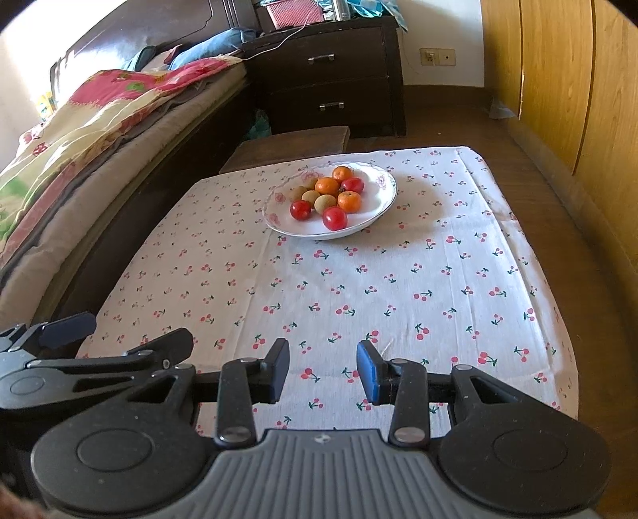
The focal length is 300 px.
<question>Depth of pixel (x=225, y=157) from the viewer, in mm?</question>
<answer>809 millimeters</answer>
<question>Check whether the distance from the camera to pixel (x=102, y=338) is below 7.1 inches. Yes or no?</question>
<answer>no</answer>
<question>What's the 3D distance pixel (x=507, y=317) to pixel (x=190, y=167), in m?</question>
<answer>0.720 meters</answer>
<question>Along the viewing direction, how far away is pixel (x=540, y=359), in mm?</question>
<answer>210 millimeters</answer>
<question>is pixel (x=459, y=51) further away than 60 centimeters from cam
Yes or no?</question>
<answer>yes</answer>
